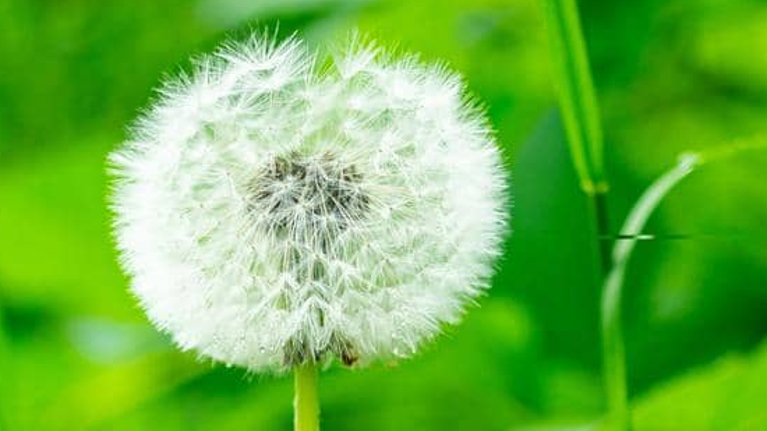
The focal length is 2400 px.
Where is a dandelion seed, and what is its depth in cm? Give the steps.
Pixel: (310, 204)
Opposite edges: (117, 218), (506, 191)
Size in the image = √((506 − 117)² + (218 − 191)²) = 390 px
Physical size ≈ 4.6 cm
Depth = focal length × physical size / size in the image = 2400 × 4.6 / 390 = 28.3 cm
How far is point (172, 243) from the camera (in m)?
0.283
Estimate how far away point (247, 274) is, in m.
0.269
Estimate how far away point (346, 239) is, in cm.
27.1
